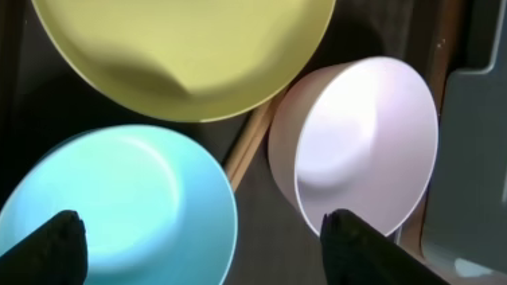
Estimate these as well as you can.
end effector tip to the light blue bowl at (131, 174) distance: 0.157 metres
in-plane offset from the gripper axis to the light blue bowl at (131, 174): Left by 0.039 metres, down by 0.085 metres
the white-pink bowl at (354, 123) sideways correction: Right by 0.112 metres
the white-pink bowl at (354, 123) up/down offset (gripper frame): Down by 0.097 metres
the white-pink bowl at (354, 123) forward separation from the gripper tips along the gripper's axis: 0.202 metres
